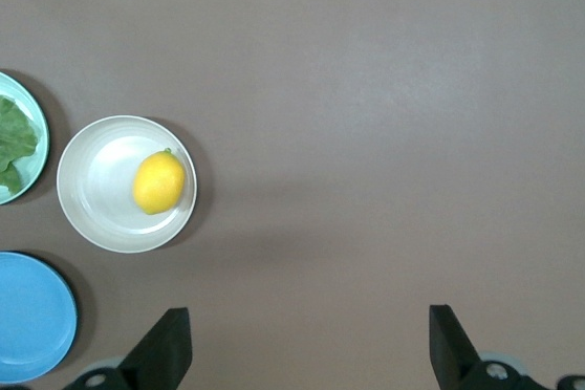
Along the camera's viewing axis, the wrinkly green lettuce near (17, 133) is 23 in out.
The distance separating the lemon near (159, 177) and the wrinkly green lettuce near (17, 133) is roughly 9 in.
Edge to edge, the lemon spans 3 in.
